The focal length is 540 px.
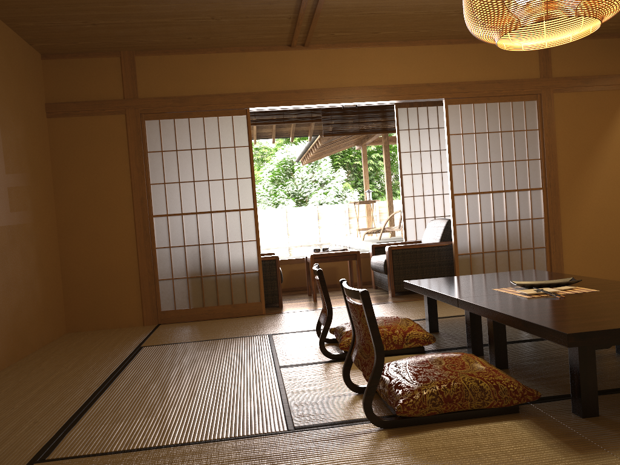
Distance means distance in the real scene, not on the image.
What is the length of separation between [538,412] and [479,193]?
11.4 feet

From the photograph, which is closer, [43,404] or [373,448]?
[373,448]

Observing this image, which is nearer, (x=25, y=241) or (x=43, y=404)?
(x=43, y=404)

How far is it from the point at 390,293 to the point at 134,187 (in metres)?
2.75

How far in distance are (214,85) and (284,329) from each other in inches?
92.3

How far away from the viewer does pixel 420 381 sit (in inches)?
84.4

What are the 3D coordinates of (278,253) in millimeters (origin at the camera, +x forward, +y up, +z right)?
(9646, -182, -560)

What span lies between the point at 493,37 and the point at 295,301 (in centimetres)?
359

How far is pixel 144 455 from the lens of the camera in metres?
2.00

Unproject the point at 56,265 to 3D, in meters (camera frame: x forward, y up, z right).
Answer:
(4.74, -0.20, -2.24)

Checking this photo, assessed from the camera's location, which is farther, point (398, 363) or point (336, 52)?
point (336, 52)

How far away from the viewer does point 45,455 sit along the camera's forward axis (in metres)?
2.07

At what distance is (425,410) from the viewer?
2047 millimetres

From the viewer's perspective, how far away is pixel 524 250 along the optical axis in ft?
28.8

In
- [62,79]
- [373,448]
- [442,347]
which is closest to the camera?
[373,448]

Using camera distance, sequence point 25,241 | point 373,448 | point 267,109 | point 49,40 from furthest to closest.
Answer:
point 267,109 > point 49,40 > point 25,241 > point 373,448

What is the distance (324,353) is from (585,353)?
4.98 feet

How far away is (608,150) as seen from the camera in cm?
543

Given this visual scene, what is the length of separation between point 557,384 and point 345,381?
0.96 metres

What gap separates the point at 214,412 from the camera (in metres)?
2.42

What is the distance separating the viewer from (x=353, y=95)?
509 centimetres

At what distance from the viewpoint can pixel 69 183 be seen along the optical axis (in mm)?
4826

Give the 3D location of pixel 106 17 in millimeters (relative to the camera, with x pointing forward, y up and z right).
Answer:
(4091, 1717, -1548)
